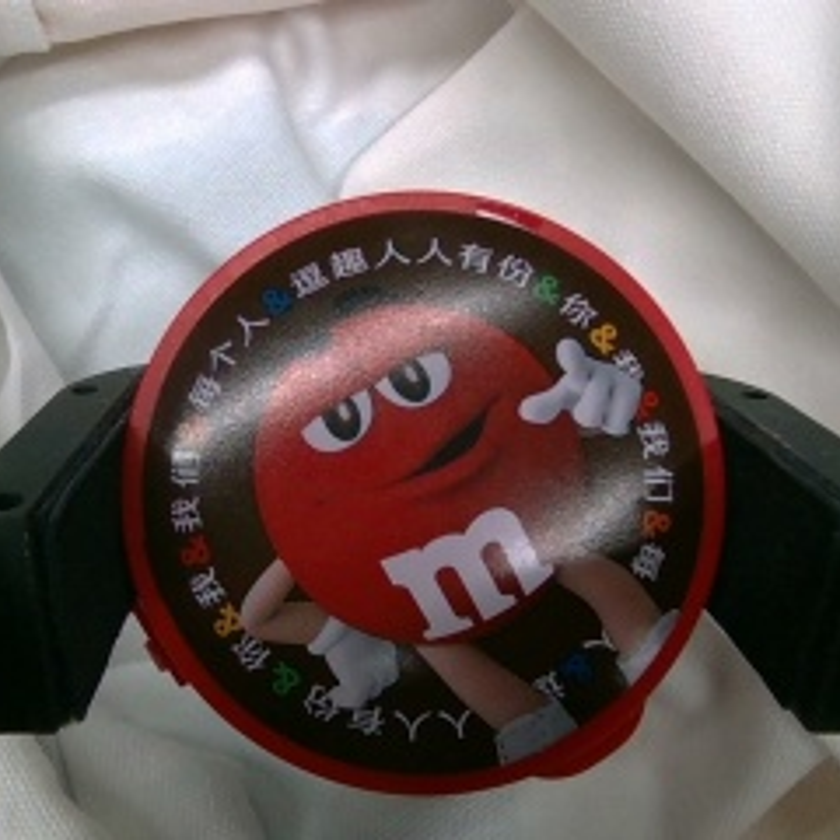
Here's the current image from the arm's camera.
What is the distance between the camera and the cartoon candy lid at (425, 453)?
74 mm.
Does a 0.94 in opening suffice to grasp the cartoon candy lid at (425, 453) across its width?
No.
